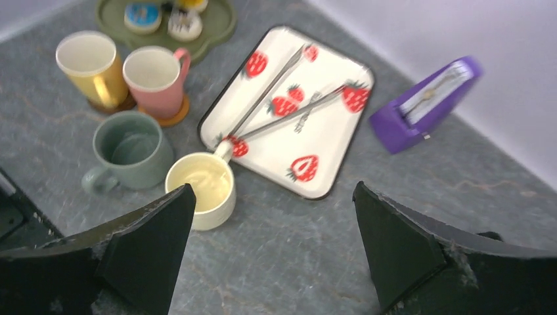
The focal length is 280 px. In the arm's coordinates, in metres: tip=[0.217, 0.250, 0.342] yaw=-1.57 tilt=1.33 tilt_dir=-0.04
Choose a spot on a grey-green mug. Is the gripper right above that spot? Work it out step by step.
Grey-green mug: at (132, 149)
Spot straight below the gripper: (240, 257)
Error right in the picture ≈ -0.192 m
Error up in the picture ≈ 0.169 m
Picture right, in the arm's axes = (cos(yaw), sin(yaw)) = (cos(-1.57), sin(-1.57)) = (0.001, -1.000)
Picture up, in the arm's axes = (-sin(yaw), cos(yaw)) = (1.000, 0.001)
Move = error right · picture right + error up · picture up = -0.192 · (0.001, -1.000) + 0.169 · (1.000, 0.001) = (0.169, 0.192) m
Target = tip + move = (0.217, 0.250) + (0.169, 0.192) = (0.386, 0.442) m
Distance to move = √(0.169² + 0.192²) = 0.256 m
Lined up (within 0.02 m)? 0.256 ≥ 0.02, so no
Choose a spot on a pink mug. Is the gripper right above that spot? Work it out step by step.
Pink mug: at (155, 75)
Spot straight below the gripper: (240, 257)
Error right in the picture ≈ -0.163 m
Error up in the picture ≈ 0.284 m
Picture right, in the arm's axes = (cos(yaw), sin(yaw)) = (cos(-1.57), sin(-1.57)) = (0.001, -1.000)
Picture up, in the arm's axes = (-sin(yaw), cos(yaw)) = (1.000, 0.001)
Move = error right · picture right + error up · picture up = -0.163 · (0.001, -1.000) + 0.284 · (1.000, 0.001) = (0.284, 0.163) m
Target = tip + move = (0.217, 0.250) + (0.284, 0.163) = (0.501, 0.413) m
Distance to move = √(0.284² + 0.163²) = 0.327 m
Lined up (within 0.02 m)? 0.327 ≥ 0.02, so no
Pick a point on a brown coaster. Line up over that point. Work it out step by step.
Brown coaster: at (178, 118)
Spot straight below the gripper: (240, 257)
Error right in the picture ≈ -0.125 m
Error up in the picture ≈ 0.235 m
Picture right, in the arm's axes = (cos(yaw), sin(yaw)) = (cos(-1.57), sin(-1.57)) = (0.001, -1.000)
Picture up, in the arm's axes = (-sin(yaw), cos(yaw)) = (1.000, 0.001)
Move = error right · picture right + error up · picture up = -0.125 · (0.001, -1.000) + 0.235 · (1.000, 0.001) = (0.235, 0.125) m
Target = tip + move = (0.217, 0.250) + (0.235, 0.125) = (0.452, 0.375) m
Distance to move = √(0.235² + 0.125²) = 0.266 m
Lined up to begin with (within 0.02 m)? 0.266 ≥ 0.02, so no
